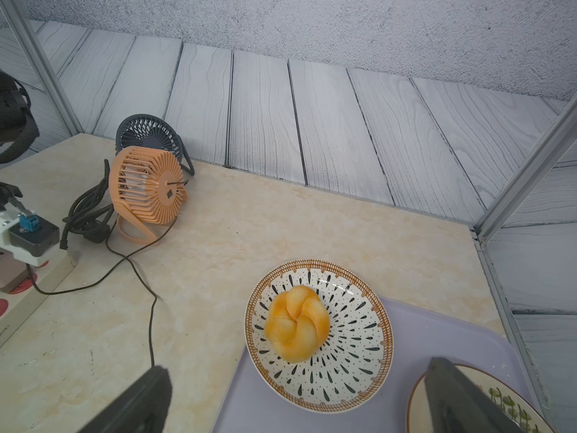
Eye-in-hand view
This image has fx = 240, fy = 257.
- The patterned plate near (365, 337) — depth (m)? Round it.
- ~0.33 metres
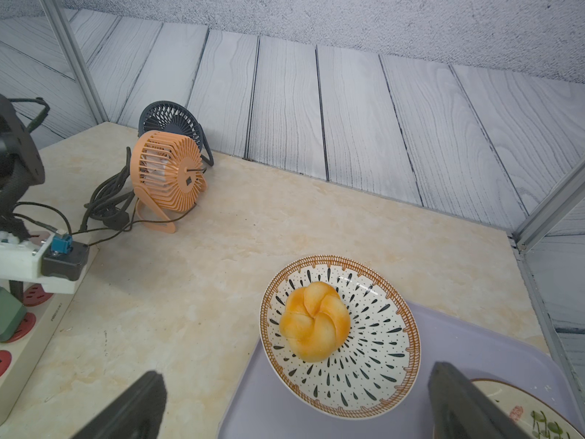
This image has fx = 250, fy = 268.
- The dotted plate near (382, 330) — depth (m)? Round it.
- ~0.32 metres
